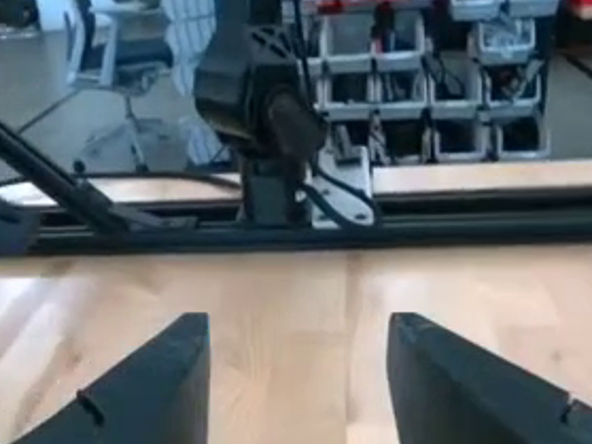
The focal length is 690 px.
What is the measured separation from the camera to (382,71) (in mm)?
2123

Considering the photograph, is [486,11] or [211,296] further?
[486,11]

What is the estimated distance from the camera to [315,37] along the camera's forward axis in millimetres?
2131

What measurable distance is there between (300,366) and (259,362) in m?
0.03

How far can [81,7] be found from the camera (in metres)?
3.14

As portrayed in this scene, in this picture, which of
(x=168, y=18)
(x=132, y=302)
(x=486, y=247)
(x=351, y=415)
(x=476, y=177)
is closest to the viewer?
(x=351, y=415)

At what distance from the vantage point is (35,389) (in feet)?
1.39

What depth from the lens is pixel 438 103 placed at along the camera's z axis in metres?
2.15

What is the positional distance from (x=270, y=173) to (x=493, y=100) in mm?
1742

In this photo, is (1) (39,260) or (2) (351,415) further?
(1) (39,260)

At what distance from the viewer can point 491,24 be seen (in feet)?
6.60

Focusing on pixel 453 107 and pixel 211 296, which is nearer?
pixel 211 296

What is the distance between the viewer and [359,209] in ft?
1.90

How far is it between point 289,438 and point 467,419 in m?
0.31

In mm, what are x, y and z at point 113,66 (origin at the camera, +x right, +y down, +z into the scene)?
(-834, -703, 3047)

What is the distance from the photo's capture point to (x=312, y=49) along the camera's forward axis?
7.015 feet

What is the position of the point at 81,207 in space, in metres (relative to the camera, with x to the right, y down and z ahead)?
(-0.185, -0.013, 0.573)

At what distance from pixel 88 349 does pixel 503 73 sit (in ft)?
6.25

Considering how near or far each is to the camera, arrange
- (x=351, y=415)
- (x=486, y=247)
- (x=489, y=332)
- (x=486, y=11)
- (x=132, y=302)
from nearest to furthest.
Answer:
1. (x=351, y=415)
2. (x=489, y=332)
3. (x=132, y=302)
4. (x=486, y=247)
5. (x=486, y=11)

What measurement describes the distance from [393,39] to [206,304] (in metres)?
1.75

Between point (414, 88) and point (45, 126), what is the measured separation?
2215mm

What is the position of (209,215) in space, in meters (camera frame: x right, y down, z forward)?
(-0.080, -0.006, 0.615)

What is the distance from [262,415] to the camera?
0.39 meters
